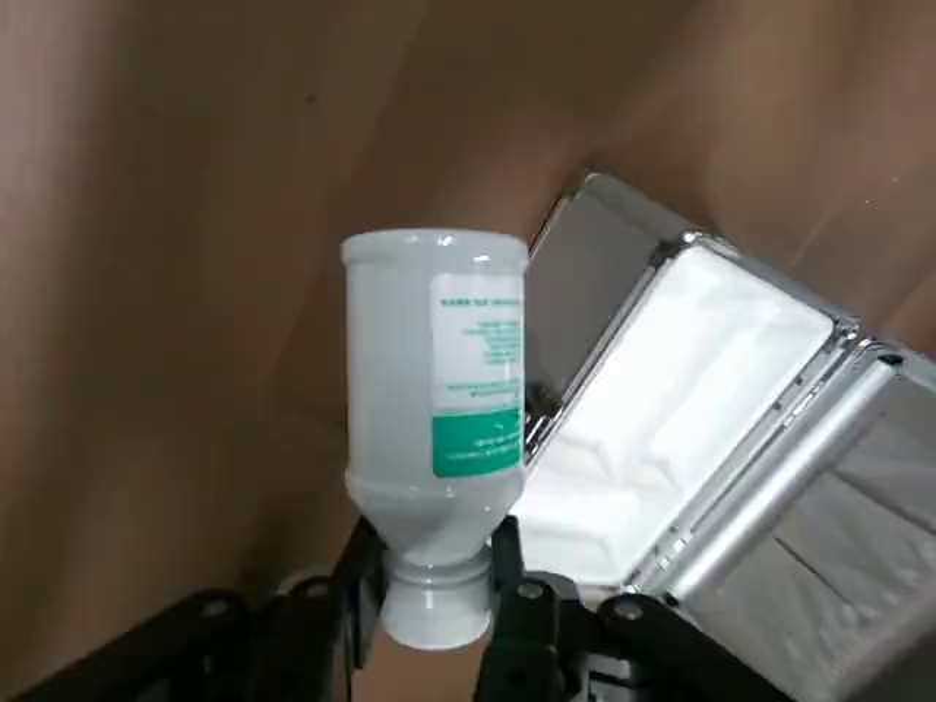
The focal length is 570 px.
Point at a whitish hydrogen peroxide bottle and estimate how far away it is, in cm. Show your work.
Pixel: (433, 476)
Endpoints: (435, 228), (435, 648)
Apparent size = 648 − 228 = 420 px
Real size ≈ 9.6 cm
Depth = focal length × real size ÷ apparent size = 570 × 9.6 ÷ 420 = 13.0 cm
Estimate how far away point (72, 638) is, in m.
0.434
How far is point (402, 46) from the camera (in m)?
0.286
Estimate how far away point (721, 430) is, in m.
0.376
